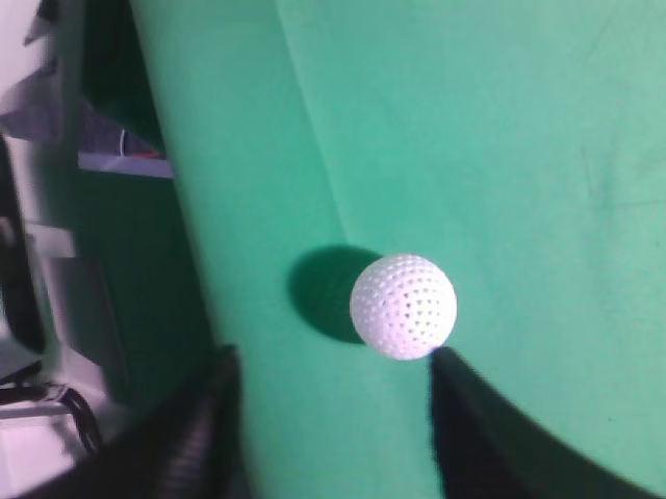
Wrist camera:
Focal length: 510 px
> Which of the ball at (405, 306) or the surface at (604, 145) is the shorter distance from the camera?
the ball at (405, 306)
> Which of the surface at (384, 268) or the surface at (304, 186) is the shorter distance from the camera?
the surface at (384, 268)
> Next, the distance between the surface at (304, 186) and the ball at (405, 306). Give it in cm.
7.2 cm
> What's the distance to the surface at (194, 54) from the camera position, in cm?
24.2 cm
